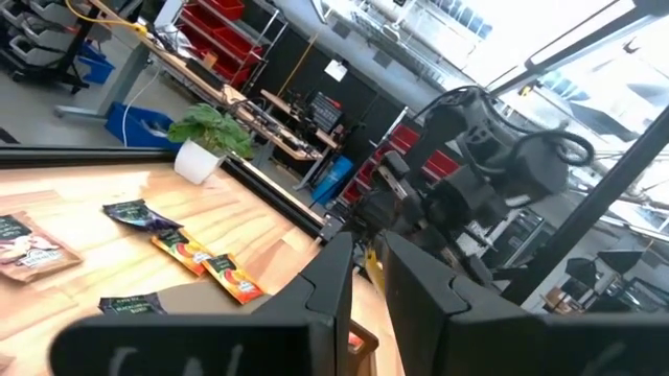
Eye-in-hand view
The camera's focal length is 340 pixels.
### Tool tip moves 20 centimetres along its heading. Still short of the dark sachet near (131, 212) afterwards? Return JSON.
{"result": true}

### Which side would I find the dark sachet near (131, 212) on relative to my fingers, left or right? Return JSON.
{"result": "left"}

